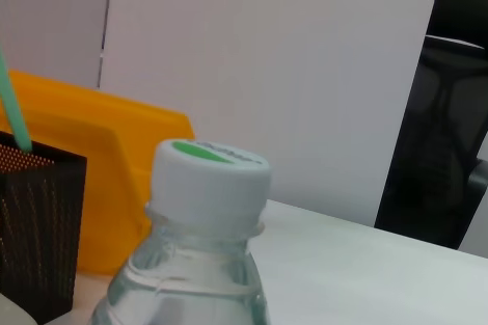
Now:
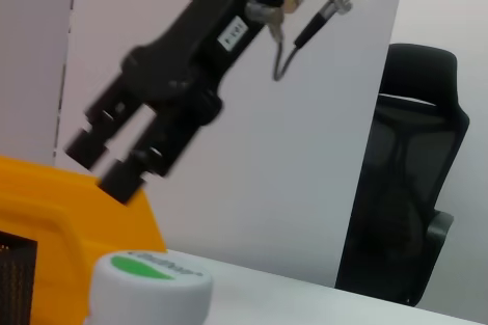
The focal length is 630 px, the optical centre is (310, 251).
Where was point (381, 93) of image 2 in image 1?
[428, 35]
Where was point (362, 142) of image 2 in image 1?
[409, 78]
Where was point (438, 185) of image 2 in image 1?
[482, 133]
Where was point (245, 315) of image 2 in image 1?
[285, 248]
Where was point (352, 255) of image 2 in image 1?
[390, 203]
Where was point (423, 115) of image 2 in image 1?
[470, 59]
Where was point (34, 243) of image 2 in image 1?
[84, 159]
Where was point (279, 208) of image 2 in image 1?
[321, 144]
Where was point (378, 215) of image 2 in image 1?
[418, 162]
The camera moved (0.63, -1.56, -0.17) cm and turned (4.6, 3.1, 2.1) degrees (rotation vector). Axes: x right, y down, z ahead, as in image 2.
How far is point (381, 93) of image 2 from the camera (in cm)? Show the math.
Match in image 1: (428, 35)
Lens distortion: small
With the camera's turn undone = (428, 35) rotated by (-4.6, -3.1, -2.1) degrees = (384, 88)
Shift in y = 88 − 93 = -5 px, too small to triangulate
Depth by eye ≈ 226.7 cm
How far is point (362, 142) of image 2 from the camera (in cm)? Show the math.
Match in image 1: (409, 78)
Lens distortion: small
With the camera's turn undone = (409, 78) rotated by (-4.6, -3.1, -2.1) degrees = (368, 130)
Shift in y = 130 − 142 = -12 px
Pixels from centre = 130 − 251 = -121 px
Depth = (focal length × move down − pixels from centre × move ahead) ÷ shift = (630 × (-1.56) − (-121) × (-0.17)) ÷ (-12) = (-982.8 − 20.57) ÷ (-12) = -1003.37 ÷ (-12) = 83.6 cm
